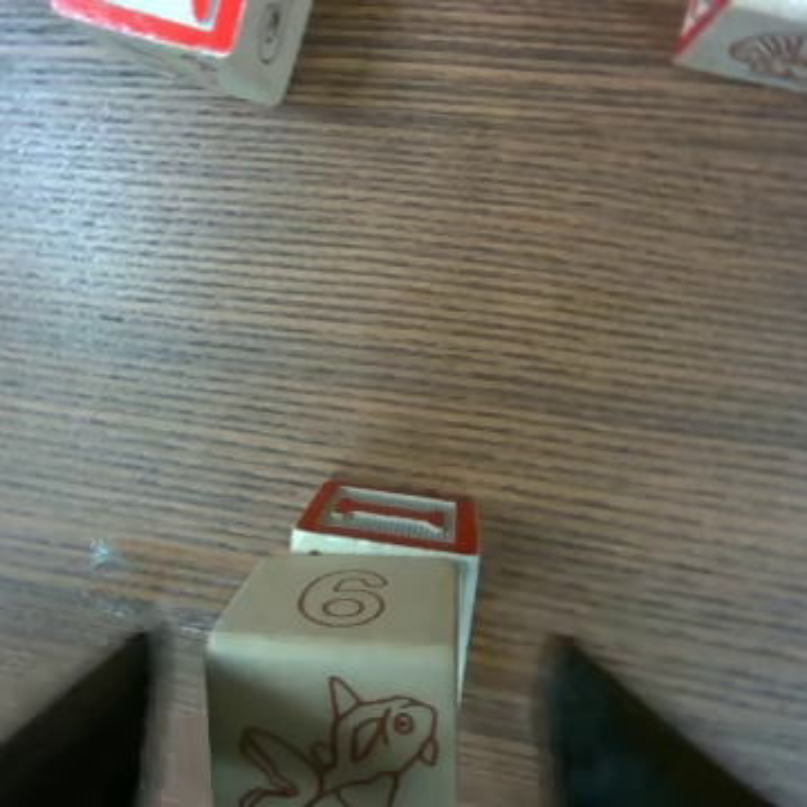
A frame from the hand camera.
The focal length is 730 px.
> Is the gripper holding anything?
No, its fingers look open on either side of a block, without clearly touching it.
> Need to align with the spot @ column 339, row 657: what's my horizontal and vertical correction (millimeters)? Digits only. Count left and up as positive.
[1, 8]
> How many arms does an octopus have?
An octopus has eight arms.
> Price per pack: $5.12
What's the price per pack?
$5.12 per pack
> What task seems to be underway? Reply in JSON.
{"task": "picking up or placing toy blocks"}
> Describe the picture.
Toy blocks with printed designs, including one with a 6 and a fish, sit on a brown wood-grain surface, with blurry dark gripper fingers at the bottom edge.
